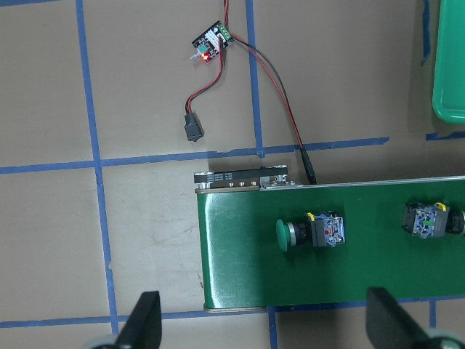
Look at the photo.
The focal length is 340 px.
<question>The green cap at (283, 233) — how far ahead of the fingertips along the approach axis (centimeters)?</question>
<answer>About 24.0 centimeters along the axis.</answer>
<question>Are you pointing at the green cap at (283, 233) closely enough that the miss is under 4 centimeters?</question>
<answer>no</answer>
